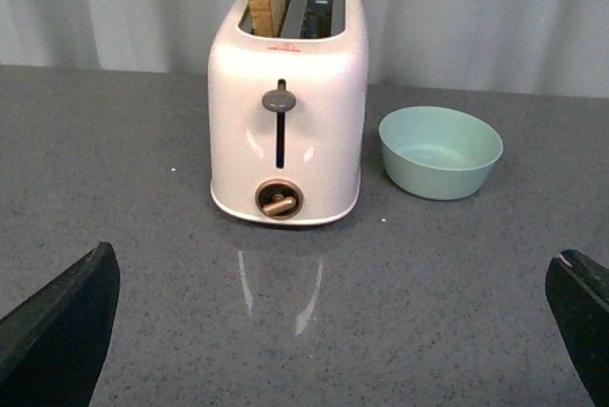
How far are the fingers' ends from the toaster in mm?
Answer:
approx. 297 millimeters
